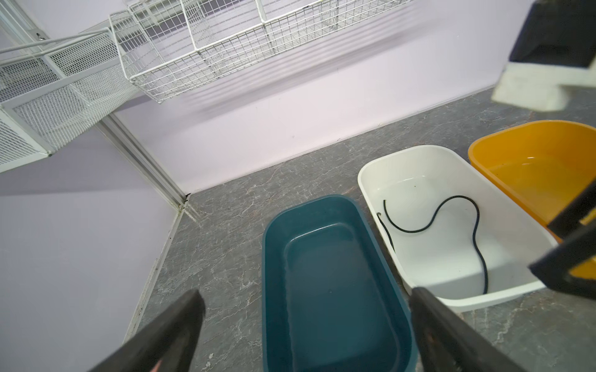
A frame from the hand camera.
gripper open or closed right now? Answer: open
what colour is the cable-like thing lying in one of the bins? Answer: black
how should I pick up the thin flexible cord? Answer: pinch it mid-length and lift slowly
How far back from the lens is the teal bin at (271, 257), in inches? Just the number. Answer: 13.2
